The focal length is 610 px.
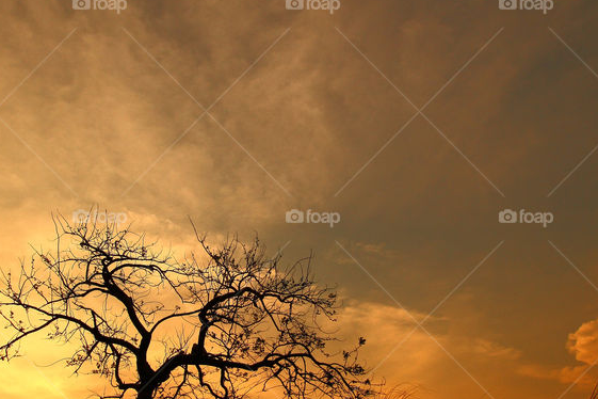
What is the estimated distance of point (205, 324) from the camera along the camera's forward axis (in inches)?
531

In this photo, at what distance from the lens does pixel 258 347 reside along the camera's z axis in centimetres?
1363

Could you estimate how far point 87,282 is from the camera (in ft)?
44.6

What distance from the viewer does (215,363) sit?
13.6m

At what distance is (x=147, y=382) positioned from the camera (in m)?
13.1

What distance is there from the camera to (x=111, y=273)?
538 inches

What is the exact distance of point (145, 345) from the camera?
44.2 ft

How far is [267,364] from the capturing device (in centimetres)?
1378
